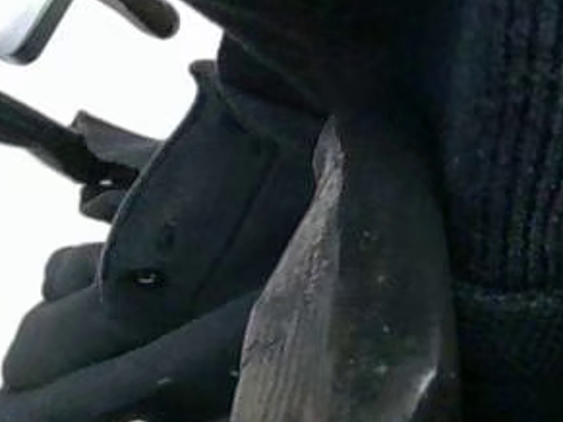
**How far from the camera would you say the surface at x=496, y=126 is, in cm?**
approx. 6 centimetres

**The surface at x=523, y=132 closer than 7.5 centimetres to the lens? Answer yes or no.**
yes

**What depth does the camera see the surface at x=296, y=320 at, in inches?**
approx. 2 inches

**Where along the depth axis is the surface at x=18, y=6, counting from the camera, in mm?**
approx. 232 millimetres

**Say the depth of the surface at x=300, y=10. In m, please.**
approx. 0.08 metres

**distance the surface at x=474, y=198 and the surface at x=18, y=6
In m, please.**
approx. 0.20 metres

